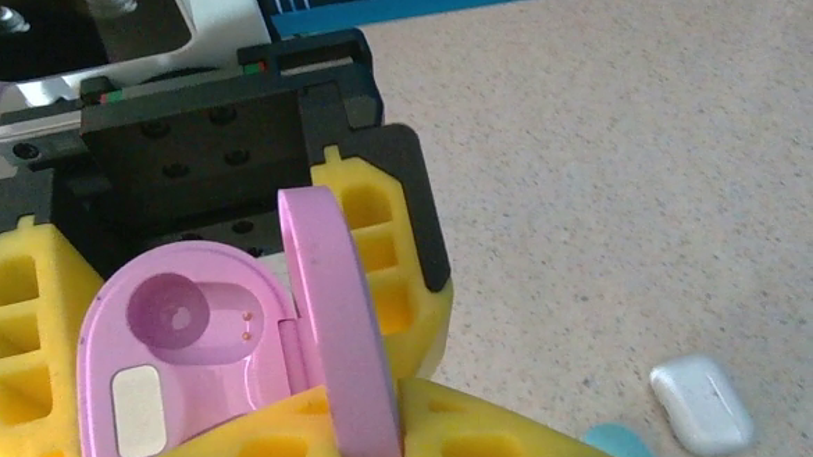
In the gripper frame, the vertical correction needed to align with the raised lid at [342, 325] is 2.6 cm up.
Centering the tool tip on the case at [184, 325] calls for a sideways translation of 3.8 cm left.
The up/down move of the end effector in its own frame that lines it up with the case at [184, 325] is 0.4 cm up.
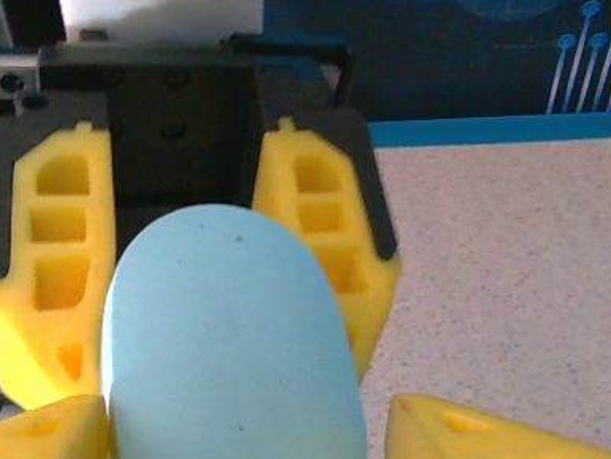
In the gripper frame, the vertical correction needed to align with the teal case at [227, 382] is 0.7 cm up.
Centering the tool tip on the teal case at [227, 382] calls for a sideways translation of 0.3 cm left.
